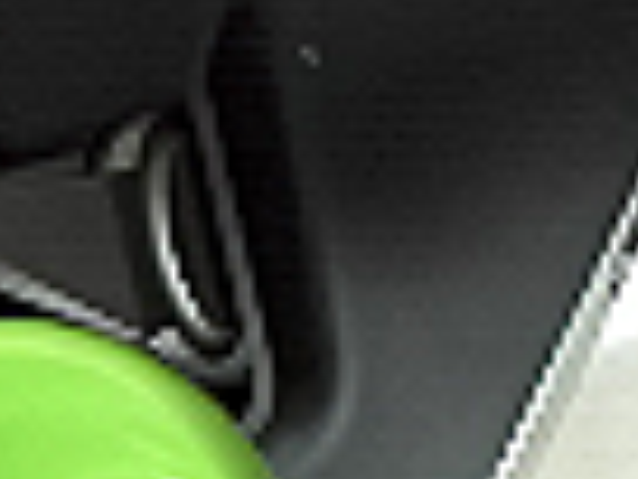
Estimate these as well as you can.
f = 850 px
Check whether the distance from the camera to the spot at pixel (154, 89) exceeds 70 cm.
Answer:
no
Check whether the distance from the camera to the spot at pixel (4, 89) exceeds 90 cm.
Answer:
no
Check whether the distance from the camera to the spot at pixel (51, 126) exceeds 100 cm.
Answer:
no
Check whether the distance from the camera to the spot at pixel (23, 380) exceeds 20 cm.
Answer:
no
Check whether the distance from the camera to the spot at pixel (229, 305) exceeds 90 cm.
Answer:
no
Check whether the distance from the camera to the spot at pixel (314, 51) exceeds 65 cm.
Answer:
no
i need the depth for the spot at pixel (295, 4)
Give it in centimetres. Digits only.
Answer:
42.6
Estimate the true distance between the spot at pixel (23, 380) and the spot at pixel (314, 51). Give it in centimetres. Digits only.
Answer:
29.8
